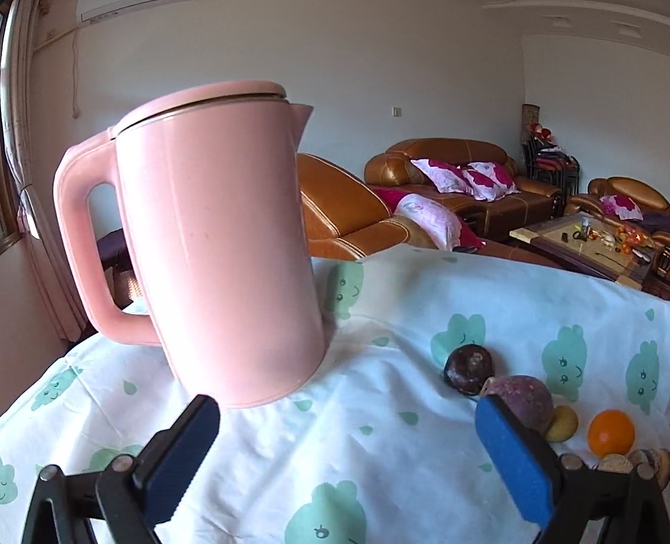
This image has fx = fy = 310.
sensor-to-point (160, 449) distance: 6 cm
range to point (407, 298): 26 cm
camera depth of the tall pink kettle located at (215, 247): 17 cm
